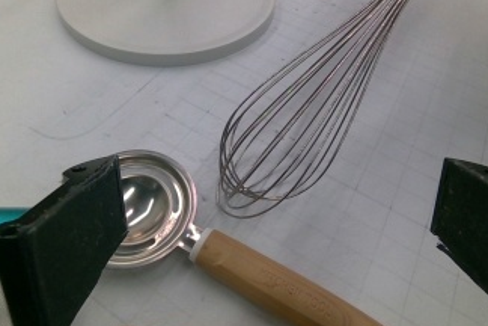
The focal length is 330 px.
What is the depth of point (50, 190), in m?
0.200
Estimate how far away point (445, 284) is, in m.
0.185
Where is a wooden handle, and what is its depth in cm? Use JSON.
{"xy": [280, 281], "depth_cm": 16.2}
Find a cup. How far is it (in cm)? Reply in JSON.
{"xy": [148, 204], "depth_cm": 18.8}
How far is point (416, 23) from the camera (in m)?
0.334
